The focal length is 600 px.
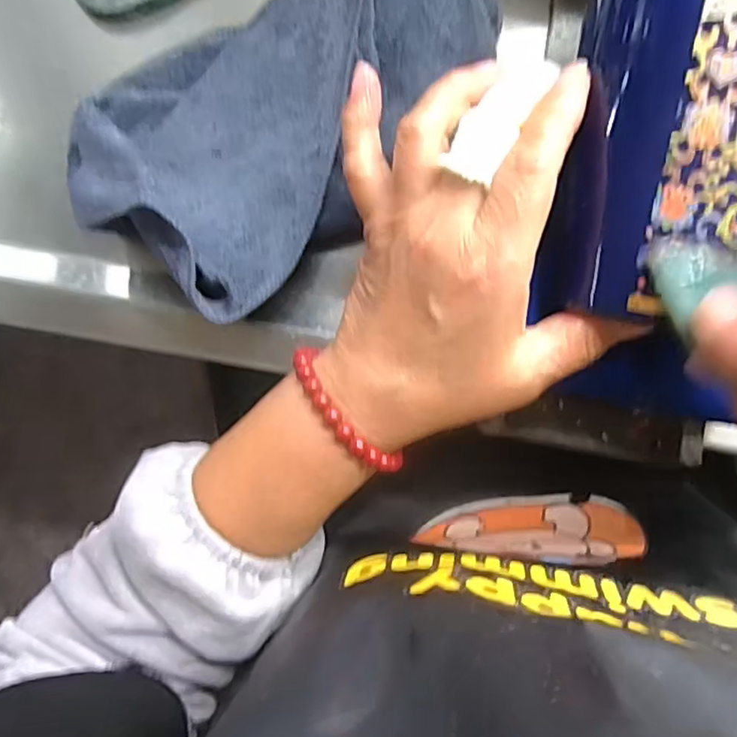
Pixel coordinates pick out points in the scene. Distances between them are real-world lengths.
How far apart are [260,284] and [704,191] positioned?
0.204m

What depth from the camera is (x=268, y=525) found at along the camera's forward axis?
0.841 feet

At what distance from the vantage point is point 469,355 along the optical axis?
22.1 cm

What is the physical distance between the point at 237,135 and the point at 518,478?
249 mm

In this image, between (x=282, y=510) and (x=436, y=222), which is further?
(x=282, y=510)

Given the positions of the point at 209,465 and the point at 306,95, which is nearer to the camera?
the point at 209,465

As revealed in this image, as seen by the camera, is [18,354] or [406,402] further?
[18,354]

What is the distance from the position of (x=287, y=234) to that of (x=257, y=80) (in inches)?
3.07

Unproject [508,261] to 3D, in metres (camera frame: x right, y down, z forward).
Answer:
(0.049, -0.037, 0.205)

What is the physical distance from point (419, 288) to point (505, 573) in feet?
0.372

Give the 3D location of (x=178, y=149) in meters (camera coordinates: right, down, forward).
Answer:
(-0.094, -0.111, 0.307)

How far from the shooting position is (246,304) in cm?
30.6

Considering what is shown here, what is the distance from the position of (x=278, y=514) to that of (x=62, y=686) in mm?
101

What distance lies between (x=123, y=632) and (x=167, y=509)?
0.052 meters

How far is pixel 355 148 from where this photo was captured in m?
0.236

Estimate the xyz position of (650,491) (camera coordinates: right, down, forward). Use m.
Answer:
(0.167, 0.072, 0.341)

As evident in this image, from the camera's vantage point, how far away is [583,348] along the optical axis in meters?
0.228

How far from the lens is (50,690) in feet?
0.798

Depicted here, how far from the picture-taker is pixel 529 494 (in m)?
0.358

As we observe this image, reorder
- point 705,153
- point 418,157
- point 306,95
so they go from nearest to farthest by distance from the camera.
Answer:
1. point 705,153
2. point 418,157
3. point 306,95

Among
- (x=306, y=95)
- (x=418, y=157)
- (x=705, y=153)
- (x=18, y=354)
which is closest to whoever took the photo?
(x=705, y=153)

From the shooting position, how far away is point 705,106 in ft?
0.609

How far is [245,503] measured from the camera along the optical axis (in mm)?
255
